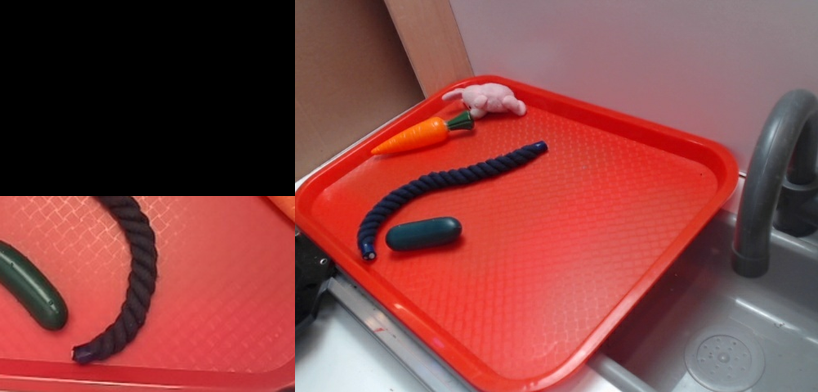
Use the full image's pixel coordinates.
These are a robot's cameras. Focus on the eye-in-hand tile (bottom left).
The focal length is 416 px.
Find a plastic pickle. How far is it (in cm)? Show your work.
Location: (24, 285)
Edge pixels: (13, 294), (38, 269)
Span in the image = √((38 − 13)² + (294 − 269)²) = 35 px
True span ≈ 2.3 cm
Depth = focal length × true span ÷ span in the image = 416 × 2.3 ÷ 35 = 27.3 cm
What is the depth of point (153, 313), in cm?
28.5
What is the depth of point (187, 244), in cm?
28.9
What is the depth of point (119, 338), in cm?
27.2
